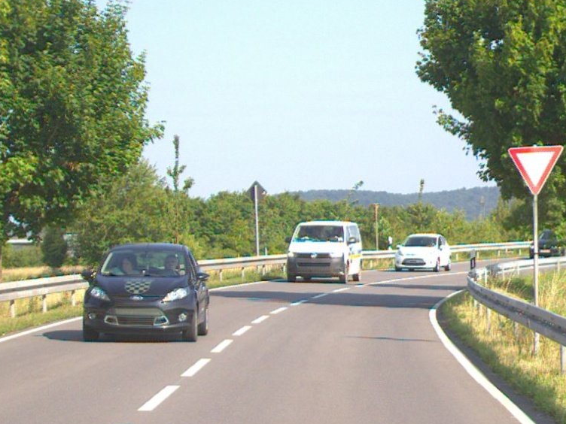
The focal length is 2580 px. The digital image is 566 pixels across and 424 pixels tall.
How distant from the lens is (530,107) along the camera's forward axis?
5664cm

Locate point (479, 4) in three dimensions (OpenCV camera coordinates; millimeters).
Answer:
(4556, -4777, 59633)

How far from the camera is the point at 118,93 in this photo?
5932cm

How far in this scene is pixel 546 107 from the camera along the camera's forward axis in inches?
2179

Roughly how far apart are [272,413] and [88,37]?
125 feet

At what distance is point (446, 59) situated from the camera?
61169 millimetres

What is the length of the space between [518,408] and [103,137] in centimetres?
3652

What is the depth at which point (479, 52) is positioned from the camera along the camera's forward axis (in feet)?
194

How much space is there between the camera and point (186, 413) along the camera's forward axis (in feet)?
73.4

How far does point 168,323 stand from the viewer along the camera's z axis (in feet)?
128

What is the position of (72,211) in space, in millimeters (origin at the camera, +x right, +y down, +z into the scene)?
(-4964, -13, 61148)

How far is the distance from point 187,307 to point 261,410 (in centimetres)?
1620

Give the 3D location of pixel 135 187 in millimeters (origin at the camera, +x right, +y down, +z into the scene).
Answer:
(-3482, -570, 60934)

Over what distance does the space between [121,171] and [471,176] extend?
82.8ft

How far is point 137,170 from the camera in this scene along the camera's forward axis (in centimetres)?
6079

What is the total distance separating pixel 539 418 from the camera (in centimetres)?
2196
